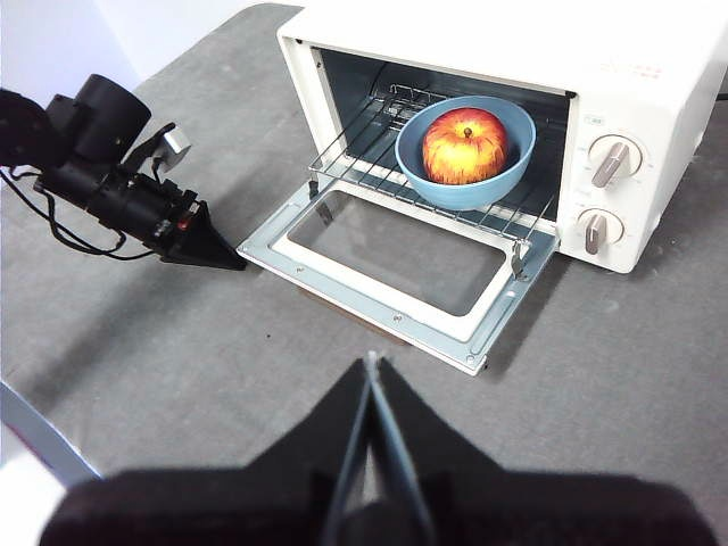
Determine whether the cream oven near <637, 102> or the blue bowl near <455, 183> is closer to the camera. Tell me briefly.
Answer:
Going with the cream oven.
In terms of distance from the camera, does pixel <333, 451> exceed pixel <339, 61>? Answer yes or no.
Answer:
No.
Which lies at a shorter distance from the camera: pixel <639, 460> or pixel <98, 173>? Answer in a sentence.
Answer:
Pixel <639, 460> is nearer.
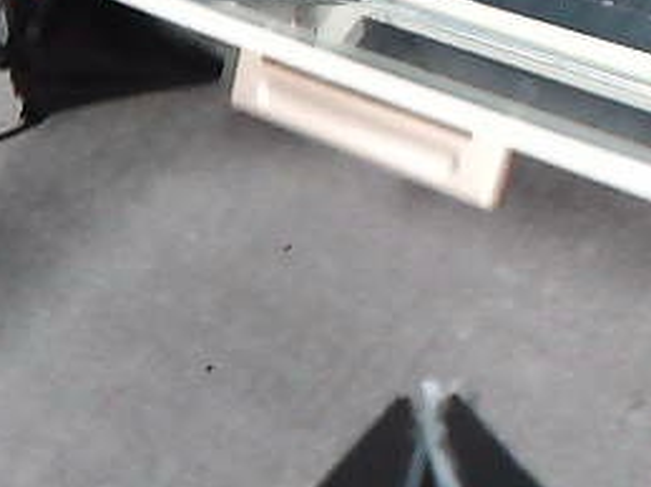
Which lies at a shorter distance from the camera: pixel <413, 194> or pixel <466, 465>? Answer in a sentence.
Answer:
Pixel <466, 465> is nearer.
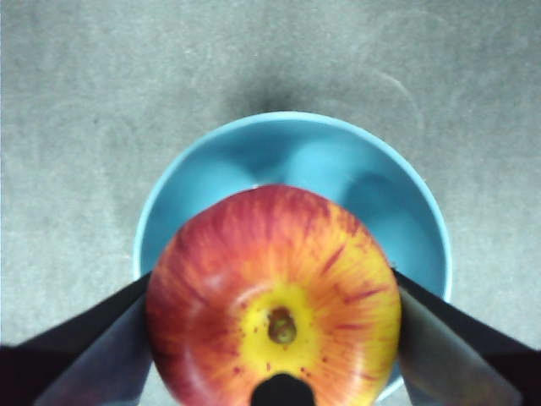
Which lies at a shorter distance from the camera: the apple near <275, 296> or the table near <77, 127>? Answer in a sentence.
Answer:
The apple is nearer.
